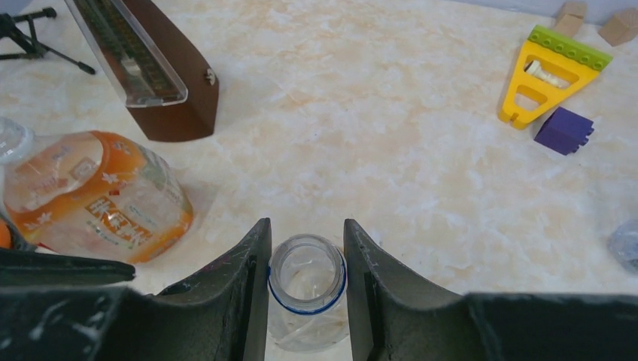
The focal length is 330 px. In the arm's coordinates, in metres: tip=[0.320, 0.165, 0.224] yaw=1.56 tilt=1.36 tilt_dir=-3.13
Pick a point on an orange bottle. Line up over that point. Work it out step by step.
Orange bottle: at (98, 195)
Going straight down, the gripper lands at: (331, 298)
Gap right in the picture ≈ -0.184 m
Gap up in the picture ≈ 0.062 m
Picture right, in the arm's axes = (cos(yaw), sin(yaw)) = (cos(1.56), sin(1.56)) = (0.011, 1.000)
Picture up, in the arm's axes = (-sin(yaw), cos(yaw)) = (-1.000, 0.011)
Move = gap right × picture right + gap up × picture up = -0.184 × (0.011, 1.000) + 0.062 × (-1.000, 0.011) = (-0.064, -0.183) m
Target = tip + move = (0.320, 0.165) + (-0.064, -0.183) = (0.256, -0.018) m
Length of the move = √((-0.064)² + (-0.183)²) = 0.194 m
Lined up to begin with (within 0.02 m)? 0.194 ≥ 0.02, so no
